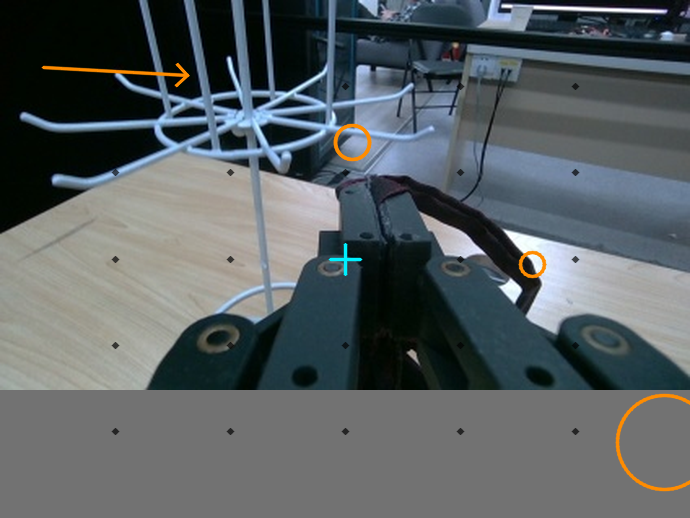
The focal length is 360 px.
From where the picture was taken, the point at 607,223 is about 1.73 m away.
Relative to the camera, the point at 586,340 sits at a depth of 0.05 m.
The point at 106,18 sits 0.94 m from the camera.
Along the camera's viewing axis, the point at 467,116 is 1.51 m out.
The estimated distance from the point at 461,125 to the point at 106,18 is 1.31 m.
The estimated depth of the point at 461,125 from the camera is 1.55 m.
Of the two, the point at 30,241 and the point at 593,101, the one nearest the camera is the point at 30,241.
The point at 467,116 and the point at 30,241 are 1.47 m apart.
